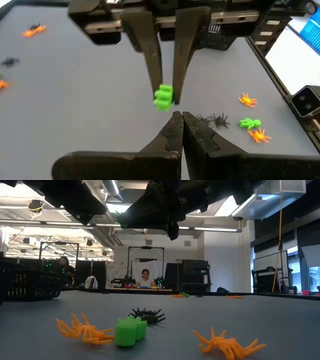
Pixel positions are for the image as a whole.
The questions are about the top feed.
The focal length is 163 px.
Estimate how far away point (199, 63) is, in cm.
38.6
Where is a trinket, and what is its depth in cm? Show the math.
Location: (163, 97)
Edges: (162, 111), (164, 85)
Size in the image = sqrt((164 - 162)^2 + (111 - 85)^2) = 26 px
Physical size ≈ 2.2 cm
Depth = focal length * physical size / size in the image = 163 * 2.2 / 26 = 13.8 cm
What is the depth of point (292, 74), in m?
1.560
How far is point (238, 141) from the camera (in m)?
0.262
